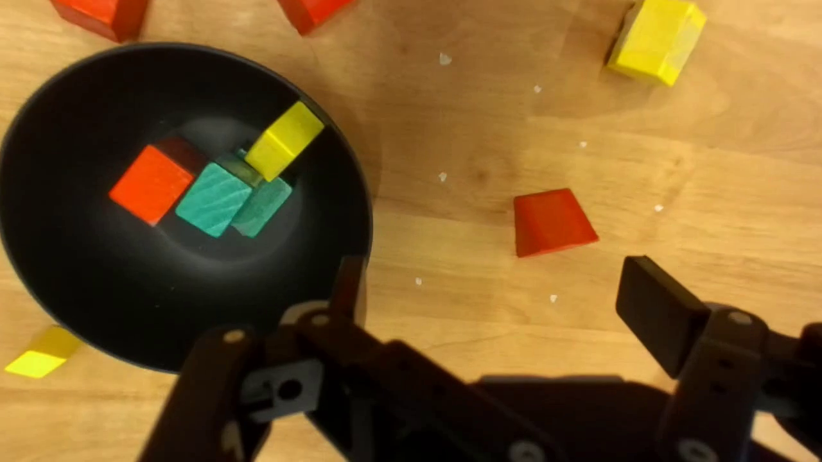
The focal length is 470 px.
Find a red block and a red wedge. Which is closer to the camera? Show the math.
Red block: at (151, 183), depth: about 24.1 cm
Red wedge: at (552, 221), depth: about 30.3 cm
Depths: 24.1 < 30.3
Answer: red block
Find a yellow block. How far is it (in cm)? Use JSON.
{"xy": [286, 137], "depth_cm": 22.7}
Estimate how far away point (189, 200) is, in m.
0.23
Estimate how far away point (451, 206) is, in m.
0.32
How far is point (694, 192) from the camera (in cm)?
34.2
